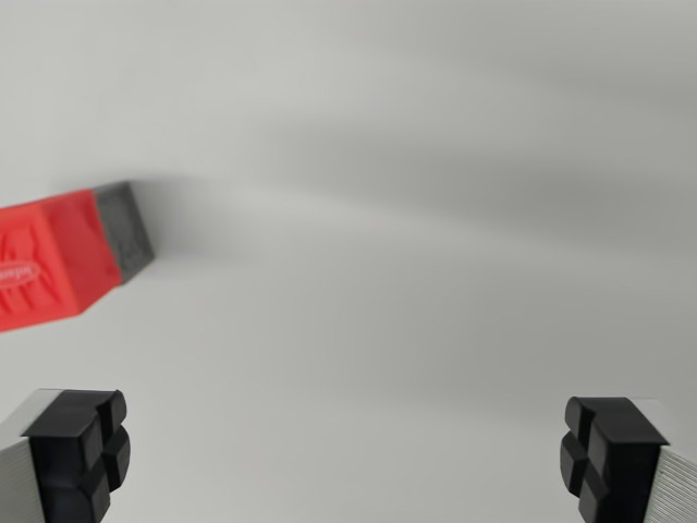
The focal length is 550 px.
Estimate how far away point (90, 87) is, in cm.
33.5
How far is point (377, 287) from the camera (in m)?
0.370
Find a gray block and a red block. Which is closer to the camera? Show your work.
Gray block: at (126, 222), depth: about 33.5 cm
Red block: at (54, 267), depth: about 25.3 cm
Depths: 25.3 < 33.5
Answer: red block
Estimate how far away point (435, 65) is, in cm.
33.3
